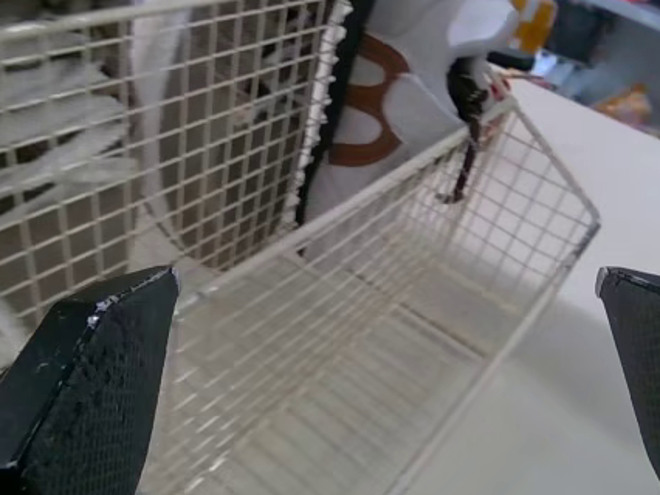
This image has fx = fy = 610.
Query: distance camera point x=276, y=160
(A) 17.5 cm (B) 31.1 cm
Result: B
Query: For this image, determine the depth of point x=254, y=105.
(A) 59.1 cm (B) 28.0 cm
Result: B
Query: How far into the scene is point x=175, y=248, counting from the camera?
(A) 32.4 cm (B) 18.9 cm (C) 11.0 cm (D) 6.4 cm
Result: A
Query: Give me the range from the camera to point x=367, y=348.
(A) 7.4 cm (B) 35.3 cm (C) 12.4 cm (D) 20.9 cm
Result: B
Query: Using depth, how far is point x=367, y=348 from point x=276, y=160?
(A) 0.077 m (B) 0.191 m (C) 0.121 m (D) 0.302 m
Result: C
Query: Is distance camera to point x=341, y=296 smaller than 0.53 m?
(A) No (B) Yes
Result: B
